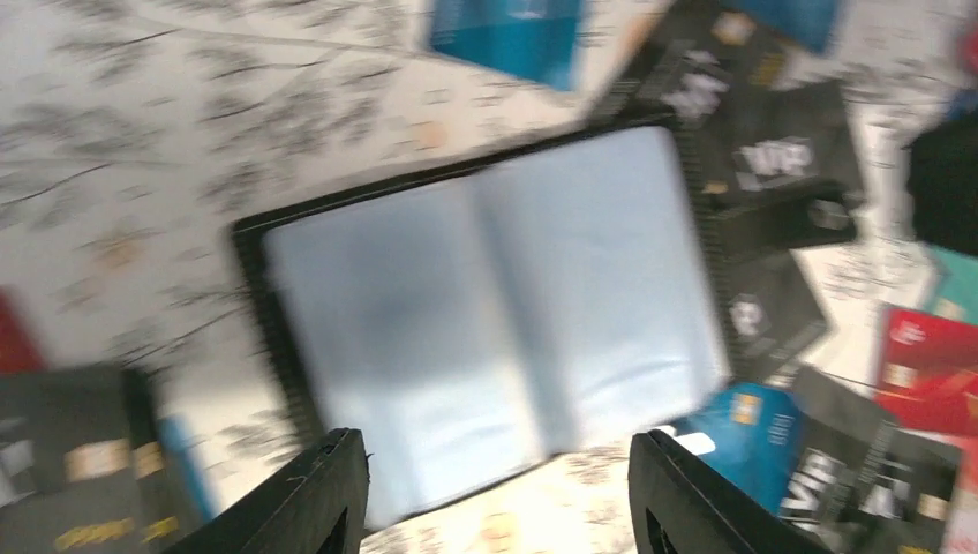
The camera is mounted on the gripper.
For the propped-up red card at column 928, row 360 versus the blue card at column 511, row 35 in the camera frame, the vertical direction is down.
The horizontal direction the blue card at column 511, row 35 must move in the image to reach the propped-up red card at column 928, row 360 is right.
